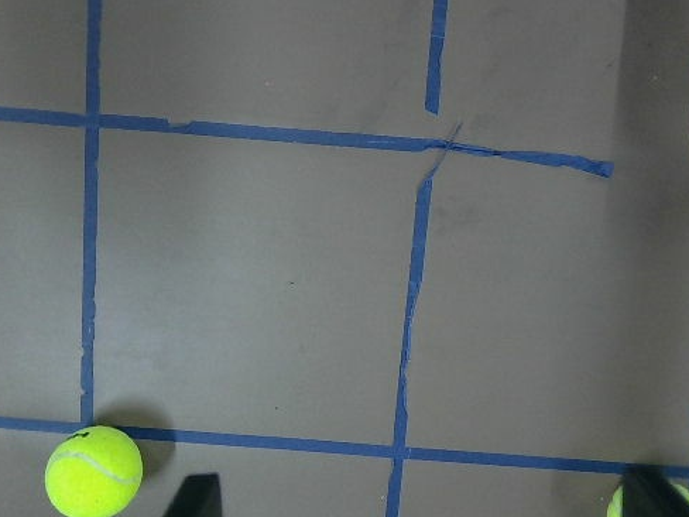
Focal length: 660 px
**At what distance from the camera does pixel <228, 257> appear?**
19.4 inches.

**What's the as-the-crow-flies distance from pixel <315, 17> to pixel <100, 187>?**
7.8 inches.

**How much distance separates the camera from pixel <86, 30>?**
18.4 inches.

